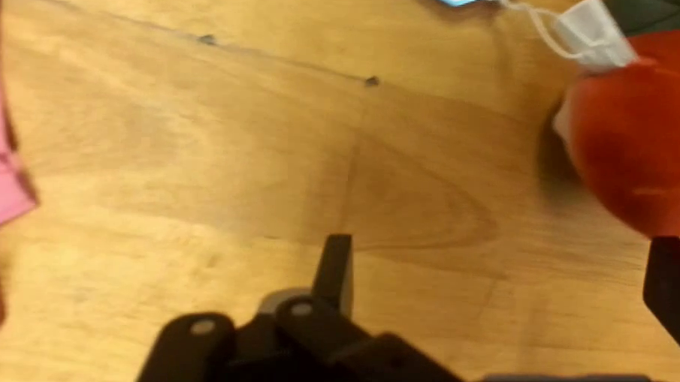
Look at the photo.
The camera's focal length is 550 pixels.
1. What is the distance between the camera and the spot at pixel x=297, y=339 in meters? Roughly is fine. Just the number.
0.11
2. What is the distance between the camera and the round red-orange plush toy at x=666, y=129 in meters? Roughly is fine. Just the number.
0.16
3. What is the distance between the camera and the spot at pixel x=188, y=246 in meters? Roughly is fine. Just the number.
0.24
4. What is the distance between the camera and the spot at pixel x=244, y=0 in meters? Roughly is fine. Just the number.
0.23
5. What is the distance between the camera and the spot at pixel x=228, y=181 in meters? Roughly is fine. Just the number.
0.24
